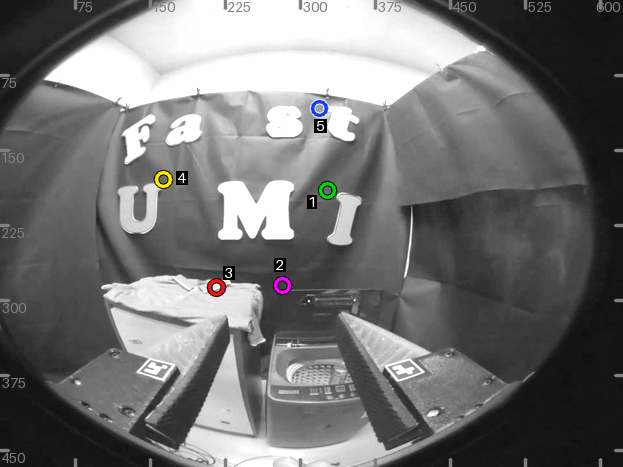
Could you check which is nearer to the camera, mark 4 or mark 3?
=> mark 3
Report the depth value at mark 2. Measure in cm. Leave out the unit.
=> 99.0
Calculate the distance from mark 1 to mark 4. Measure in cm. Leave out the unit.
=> 82.8
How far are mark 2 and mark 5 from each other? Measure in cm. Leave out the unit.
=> 108.3
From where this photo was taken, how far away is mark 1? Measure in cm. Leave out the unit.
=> 97.7
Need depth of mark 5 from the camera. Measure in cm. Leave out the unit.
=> 93.9
